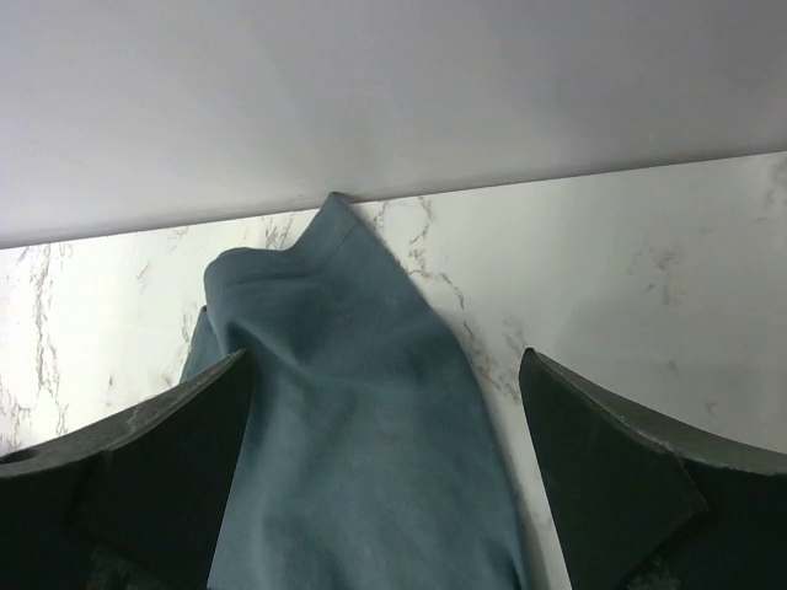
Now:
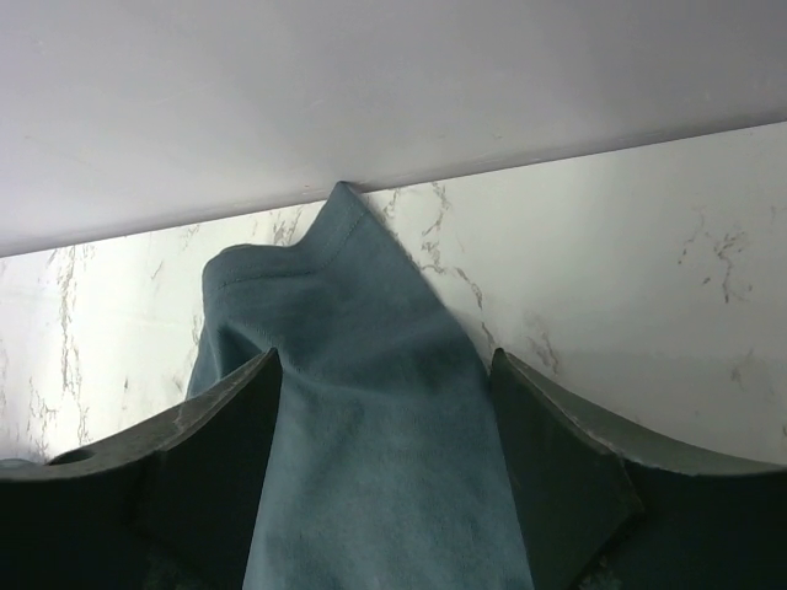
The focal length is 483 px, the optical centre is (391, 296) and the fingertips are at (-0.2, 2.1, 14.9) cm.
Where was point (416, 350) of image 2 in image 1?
[406, 345]
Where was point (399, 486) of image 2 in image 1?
[389, 465]
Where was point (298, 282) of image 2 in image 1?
[295, 283]
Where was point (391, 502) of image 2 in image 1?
[382, 480]
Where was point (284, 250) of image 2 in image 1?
[280, 253]
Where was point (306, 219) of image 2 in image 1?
[299, 225]
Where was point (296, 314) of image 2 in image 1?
[296, 312]
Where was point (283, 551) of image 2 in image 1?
[280, 529]
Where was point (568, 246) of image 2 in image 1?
[538, 256]
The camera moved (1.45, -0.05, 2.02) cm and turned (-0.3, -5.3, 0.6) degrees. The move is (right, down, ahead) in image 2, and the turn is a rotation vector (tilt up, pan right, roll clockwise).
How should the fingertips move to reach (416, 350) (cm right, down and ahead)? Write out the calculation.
Same point in image 1: (406, 345)
Lens distortion: small
Without the rotation = (406, 345) rotated by (0.3, 5.3, -0.6) degrees = (451, 342)
Shift in x = 451 - 416 = 35 px
Pixels from centre = 451 - 391 = 60 px
Depth = (focal length * move right - pixels from centre * move ahead) / shift = (483 * 1.45 - 60 * 2.02) / 35 = (700.35 - 121.2) / 35 = 579.15 / 35 = 16.5 cm
Right of the camera = (x - centre x) * depth / focal length = (416 - 391) * 16.5 / 483 = 0.9 cm
Down from the camera = (y - centre y) * depth / focal length = (350 - 296) * 16.5 / 483 = 1.8 cm
From the fingertips = (right, down, depth) - fingertips = (0.9, 1.8, 16.5) - (-0.2, 2.1, 14.9) = (1.1, -0.3, 1.6) cm
Is that point where the fingertips would close? maybe
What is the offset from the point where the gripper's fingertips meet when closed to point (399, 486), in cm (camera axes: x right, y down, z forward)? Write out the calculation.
Same point in image 1: (389, 465)
Lens distortion: small
Without the rotation = (389, 465) rotated by (0.3, 5.3, -0.6) degrees = (436, 463)
Shift in x = 436 - 399 = 37 px
Pixels from centre = 436 - 391 = 45 px
Depth = (focal length * move right - pixels from centre * move ahead) / shift = (483 * 1.45 - 45 * 2.02) / 37 = (700.35 - 90.9) / 37 = 609.45 / 37 = 16.5 cm
Right of the camera = (x - centre x) * depth / focal length = (399 - 391) * 16.5 / 483 = 0.3 cm
Down from the camera = (y - centre y) * depth / focal length = (486 - 296) * 16.5 / 483 = 6.5 cm
From the fingertips = (right, down, depth) - fingertips = (0.3, 6.5, 16.5) - (-0.2, 2.1, 14.9) = (0.5, 4.4, 1.6) cm
Is that point where the fingertips would close? no
